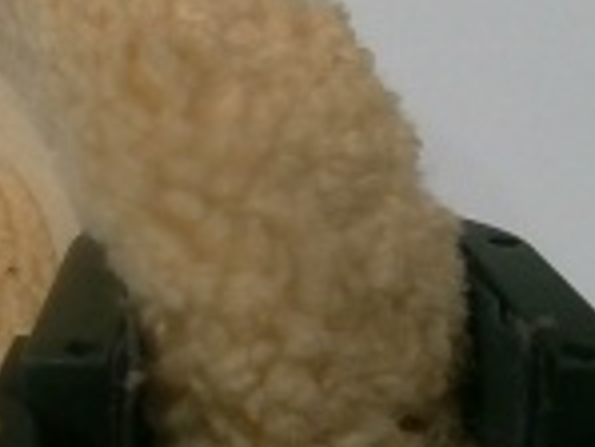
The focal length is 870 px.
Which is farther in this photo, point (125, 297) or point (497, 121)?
point (497, 121)

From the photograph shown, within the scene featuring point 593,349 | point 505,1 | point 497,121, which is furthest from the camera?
point 505,1

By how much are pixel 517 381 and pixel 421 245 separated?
0.01 metres

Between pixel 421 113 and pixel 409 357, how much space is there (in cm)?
15.9

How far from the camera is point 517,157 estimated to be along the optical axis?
0.23 m

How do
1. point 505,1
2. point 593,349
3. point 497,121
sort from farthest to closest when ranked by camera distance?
1. point 505,1
2. point 497,121
3. point 593,349

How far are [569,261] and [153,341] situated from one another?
150mm

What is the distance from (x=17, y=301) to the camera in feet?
0.52

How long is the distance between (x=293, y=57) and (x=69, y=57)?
21mm

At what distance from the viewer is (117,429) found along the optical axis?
7.4 centimetres

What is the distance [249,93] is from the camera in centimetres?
7.9

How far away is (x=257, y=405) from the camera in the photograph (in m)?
0.08

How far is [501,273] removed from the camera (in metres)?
0.09

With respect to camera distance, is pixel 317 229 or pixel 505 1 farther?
pixel 505 1

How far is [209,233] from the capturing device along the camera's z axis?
7.9cm

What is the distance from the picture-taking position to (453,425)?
8.6 cm

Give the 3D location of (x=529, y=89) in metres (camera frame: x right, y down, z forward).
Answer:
(0.061, -0.035, 0.240)

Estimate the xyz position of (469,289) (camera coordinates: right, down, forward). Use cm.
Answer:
(1.7, 0.7, 9.2)

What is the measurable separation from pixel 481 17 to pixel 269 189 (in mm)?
192

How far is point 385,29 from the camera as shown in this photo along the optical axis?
25.3cm

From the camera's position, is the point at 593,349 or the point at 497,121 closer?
the point at 593,349

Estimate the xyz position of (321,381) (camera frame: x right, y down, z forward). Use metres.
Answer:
(0.002, 0.014, 0.080)

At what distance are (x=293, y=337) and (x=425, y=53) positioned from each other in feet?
0.59
